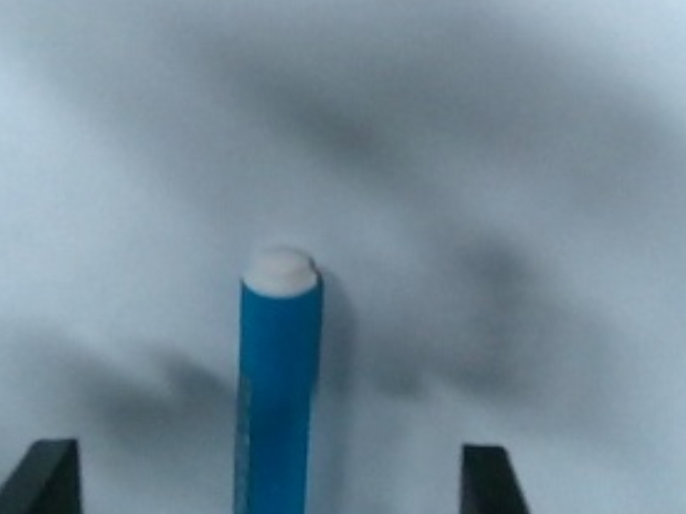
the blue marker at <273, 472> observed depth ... 8.2 inches
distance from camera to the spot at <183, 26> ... 7.5 inches
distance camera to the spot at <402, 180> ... 7.7 inches
